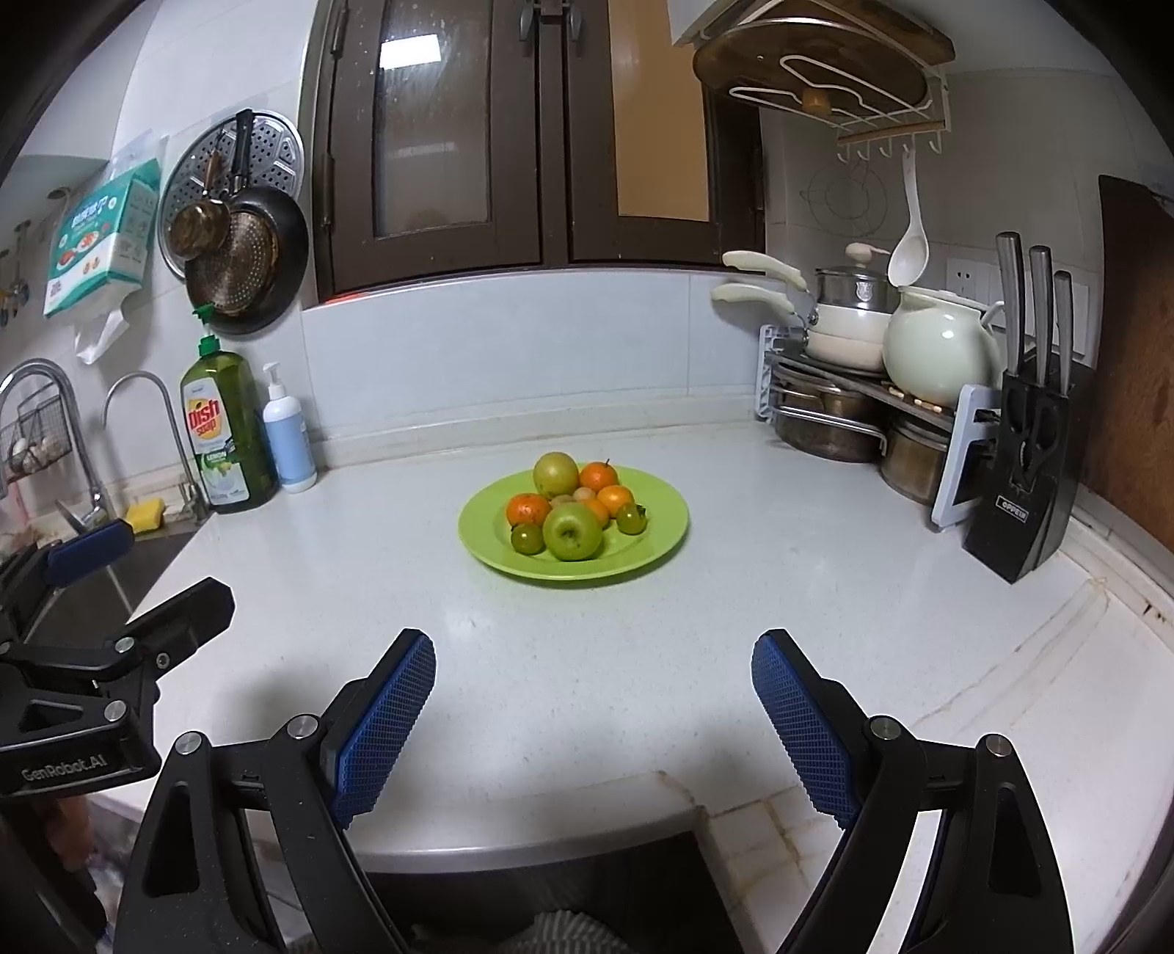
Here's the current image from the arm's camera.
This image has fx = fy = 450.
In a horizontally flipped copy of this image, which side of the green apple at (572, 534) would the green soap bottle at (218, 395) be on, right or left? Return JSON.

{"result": "right"}

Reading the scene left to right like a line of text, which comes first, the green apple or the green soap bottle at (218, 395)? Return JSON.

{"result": "the green soap bottle"}

